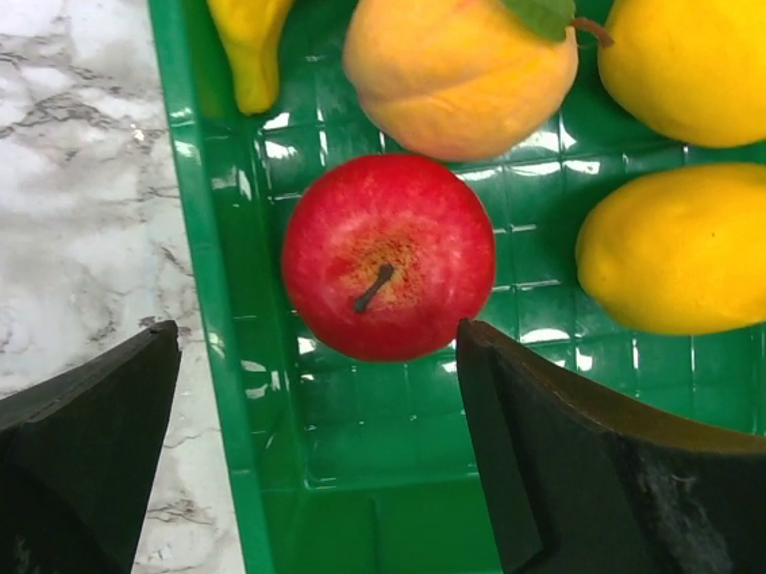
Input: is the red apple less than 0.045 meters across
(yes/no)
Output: no
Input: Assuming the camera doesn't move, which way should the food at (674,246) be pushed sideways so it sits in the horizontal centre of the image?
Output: left
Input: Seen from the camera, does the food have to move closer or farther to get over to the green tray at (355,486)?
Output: farther
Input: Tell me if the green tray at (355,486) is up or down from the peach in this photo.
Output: down
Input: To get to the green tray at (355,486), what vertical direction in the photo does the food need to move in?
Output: down
